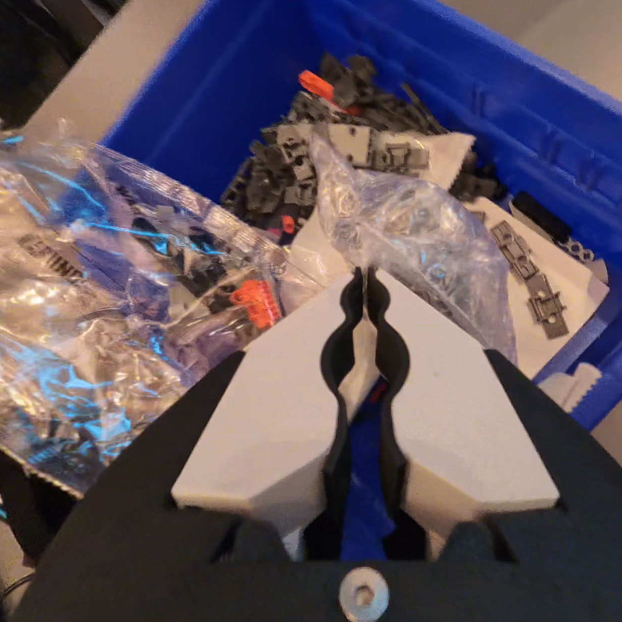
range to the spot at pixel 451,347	91 millimetres
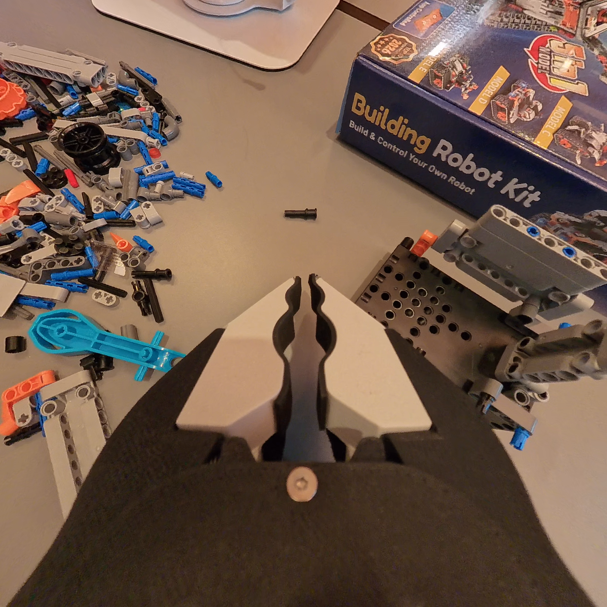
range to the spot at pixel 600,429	155 millimetres
